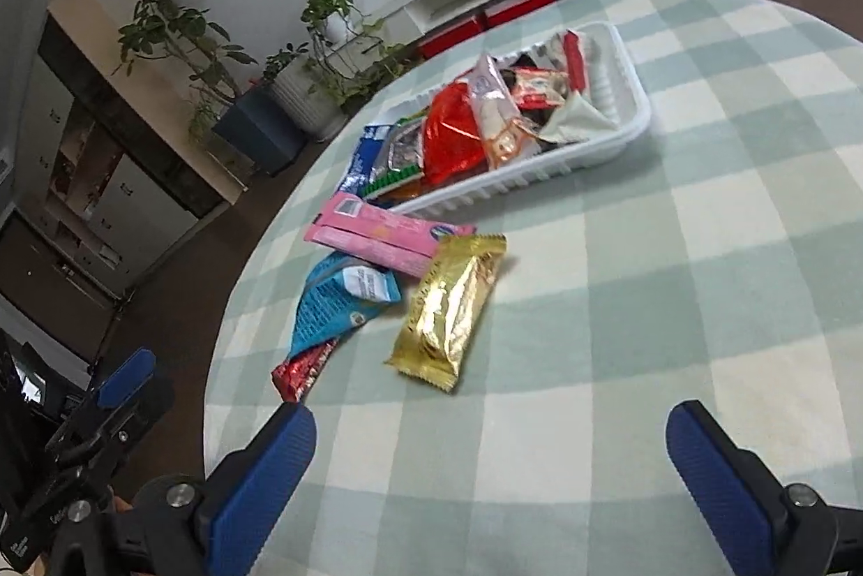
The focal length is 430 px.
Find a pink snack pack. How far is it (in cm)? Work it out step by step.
Pixel: (381, 237)
Edges: (381, 265), (394, 213)
Span in pixels = √((394 - 381)² + (265 - 213)²) = 54 px
Real span ≈ 3.6 cm
Distance from the camera = focal length × real span / span in pixels = 430 × 3.6 / 54 = 28.7 cm
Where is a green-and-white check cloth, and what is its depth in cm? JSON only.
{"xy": [799, 259], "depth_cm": 15.8}
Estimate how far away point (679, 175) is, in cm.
22.3
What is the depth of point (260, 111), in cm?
206.4
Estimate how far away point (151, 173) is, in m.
2.44
